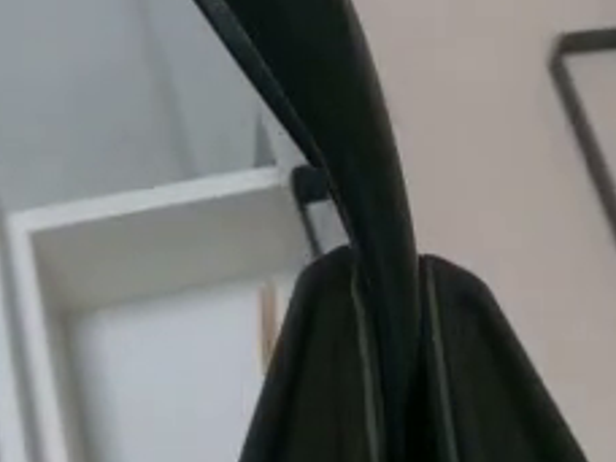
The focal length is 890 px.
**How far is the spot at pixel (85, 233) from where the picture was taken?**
64.9cm.

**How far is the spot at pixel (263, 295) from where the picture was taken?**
76.2cm.

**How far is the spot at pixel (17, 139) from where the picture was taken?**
127.3cm.

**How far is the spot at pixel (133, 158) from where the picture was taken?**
126.6cm.

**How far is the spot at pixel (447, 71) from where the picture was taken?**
37.3cm.

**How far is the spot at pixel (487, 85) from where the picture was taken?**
37.2cm.

